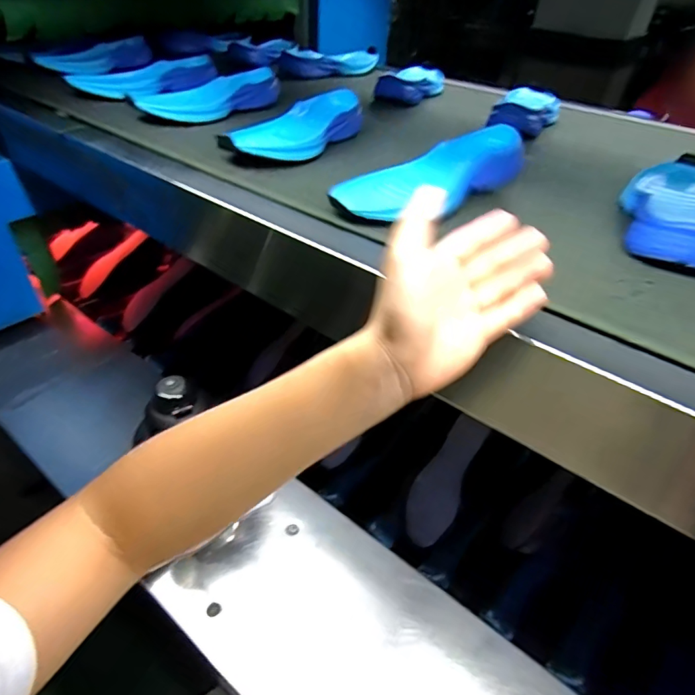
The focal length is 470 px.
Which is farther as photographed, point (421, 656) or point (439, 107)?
point (439, 107)

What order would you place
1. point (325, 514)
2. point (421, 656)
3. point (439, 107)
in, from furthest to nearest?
point (439, 107) → point (325, 514) → point (421, 656)

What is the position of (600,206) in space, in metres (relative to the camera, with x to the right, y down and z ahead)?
(0.285, -0.159, 0.526)

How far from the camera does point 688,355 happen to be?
32.8 centimetres

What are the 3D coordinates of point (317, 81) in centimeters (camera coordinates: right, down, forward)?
(-6.1, -53.6, 93.8)

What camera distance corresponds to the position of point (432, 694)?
0.517 m

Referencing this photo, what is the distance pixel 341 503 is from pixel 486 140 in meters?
0.524

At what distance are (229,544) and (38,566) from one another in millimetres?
400

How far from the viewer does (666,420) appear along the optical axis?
69.4 cm

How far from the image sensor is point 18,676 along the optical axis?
0.195m

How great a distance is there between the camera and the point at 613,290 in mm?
389

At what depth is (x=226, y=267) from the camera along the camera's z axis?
3.626 feet

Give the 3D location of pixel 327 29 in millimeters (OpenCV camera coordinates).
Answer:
(-48, -781, 1146)

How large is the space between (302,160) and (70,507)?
1.551 ft

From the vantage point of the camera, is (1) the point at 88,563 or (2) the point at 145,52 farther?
(2) the point at 145,52

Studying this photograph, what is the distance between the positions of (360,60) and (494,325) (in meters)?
0.940

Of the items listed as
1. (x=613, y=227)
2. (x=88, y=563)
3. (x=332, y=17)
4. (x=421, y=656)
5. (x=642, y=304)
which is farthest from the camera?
(x=332, y=17)

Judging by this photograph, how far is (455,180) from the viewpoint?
500 mm

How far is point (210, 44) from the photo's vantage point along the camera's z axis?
1065mm

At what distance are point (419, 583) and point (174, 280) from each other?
71.8 centimetres

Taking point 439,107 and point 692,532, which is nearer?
point 692,532

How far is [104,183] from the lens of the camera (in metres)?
0.586

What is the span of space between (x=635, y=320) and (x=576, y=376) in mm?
430
